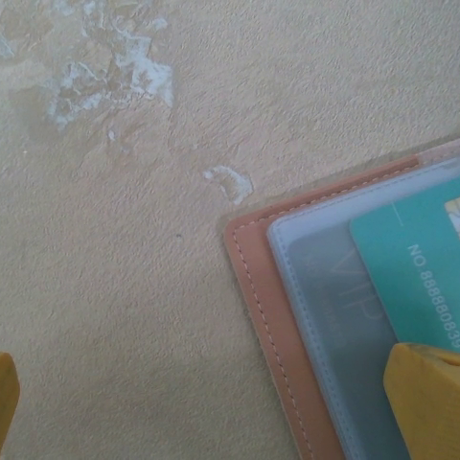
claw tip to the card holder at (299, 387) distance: 1.3 in
